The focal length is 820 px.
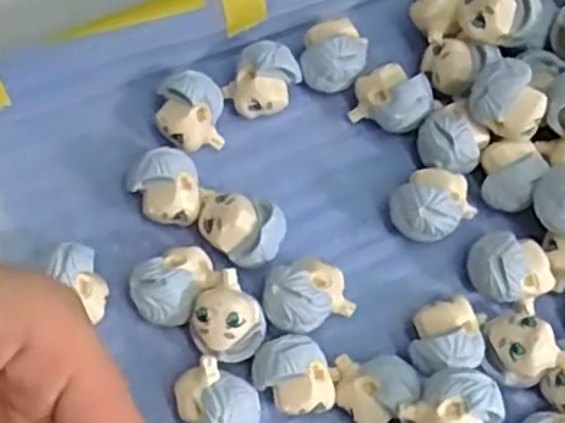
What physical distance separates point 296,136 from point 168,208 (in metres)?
0.058

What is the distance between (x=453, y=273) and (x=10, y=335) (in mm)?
162

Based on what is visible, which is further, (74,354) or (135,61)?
(135,61)

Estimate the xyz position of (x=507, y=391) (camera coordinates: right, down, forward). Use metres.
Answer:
(0.076, 0.061, 0.281)

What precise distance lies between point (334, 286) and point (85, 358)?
0.102 m

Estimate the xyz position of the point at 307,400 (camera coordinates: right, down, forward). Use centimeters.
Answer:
(0.8, 6.0, 25.9)

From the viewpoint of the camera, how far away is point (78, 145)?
0.291 meters

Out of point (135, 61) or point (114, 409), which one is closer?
point (114, 409)

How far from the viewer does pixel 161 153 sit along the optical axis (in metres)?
0.276

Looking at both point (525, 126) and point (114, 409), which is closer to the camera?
point (114, 409)

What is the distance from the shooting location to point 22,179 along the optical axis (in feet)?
0.935

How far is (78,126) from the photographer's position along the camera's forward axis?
0.290 m

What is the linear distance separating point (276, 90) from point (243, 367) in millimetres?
97

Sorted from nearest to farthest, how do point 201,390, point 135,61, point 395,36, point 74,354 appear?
1. point 74,354
2. point 201,390
3. point 135,61
4. point 395,36

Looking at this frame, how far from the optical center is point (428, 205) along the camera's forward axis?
272mm

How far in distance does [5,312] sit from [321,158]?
0.476ft

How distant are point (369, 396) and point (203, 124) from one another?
10.8 centimetres

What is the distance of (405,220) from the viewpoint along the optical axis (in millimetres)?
278

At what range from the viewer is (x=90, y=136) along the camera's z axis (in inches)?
11.52

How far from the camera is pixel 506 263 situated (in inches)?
10.69

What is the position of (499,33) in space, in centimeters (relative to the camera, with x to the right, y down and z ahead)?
(7.6, -6.3, 28.9)

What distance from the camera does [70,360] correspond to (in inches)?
7.46

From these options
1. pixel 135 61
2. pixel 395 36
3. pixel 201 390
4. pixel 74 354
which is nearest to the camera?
pixel 74 354
